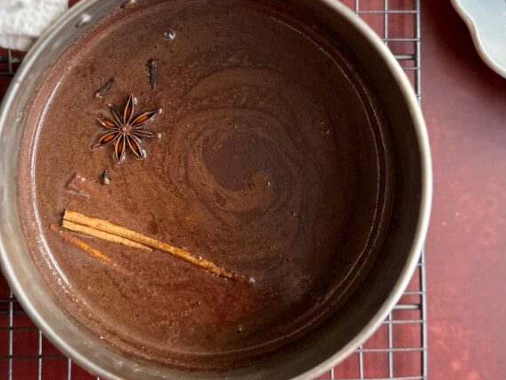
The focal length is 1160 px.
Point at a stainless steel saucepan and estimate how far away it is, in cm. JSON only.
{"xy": [382, 270], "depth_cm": 49.7}
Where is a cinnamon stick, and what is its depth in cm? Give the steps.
Pixel: (143, 241)
Edge pixels: (65, 214), (244, 277)
Apparent size = √((244 − 65)² + (277 − 214)²) = 190 px
Real size ≈ 8.4 cm
Depth = focal length × real size ÷ apparent size = 1160 × 8.4 ÷ 190 = 51.3 cm
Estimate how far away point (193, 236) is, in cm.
51.4
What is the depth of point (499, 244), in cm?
55.9
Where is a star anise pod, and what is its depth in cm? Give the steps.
Pixel: (126, 130)
Edge pixels: (102, 147), (154, 108)
Apparent size = √((154 − 102)² + (147 − 108)²) = 65 px
Real size ≈ 2.9 cm
Depth = focal length × real size ÷ apparent size = 1160 × 2.9 ÷ 65 = 51.8 cm
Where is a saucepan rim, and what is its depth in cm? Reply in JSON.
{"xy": [9, 120], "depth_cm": 47.1}
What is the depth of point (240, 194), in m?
0.514
